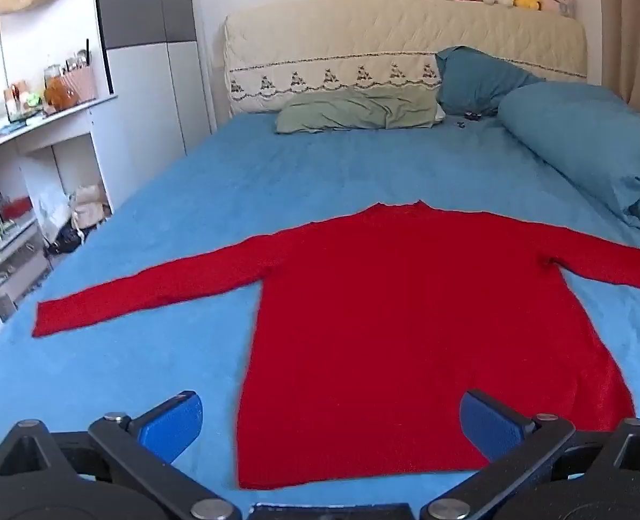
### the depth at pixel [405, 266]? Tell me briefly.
58.0 centimetres.

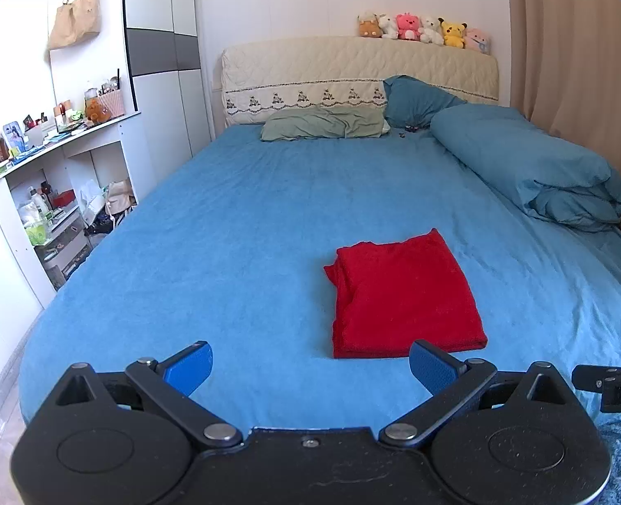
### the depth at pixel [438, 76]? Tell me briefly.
151.2 centimetres.

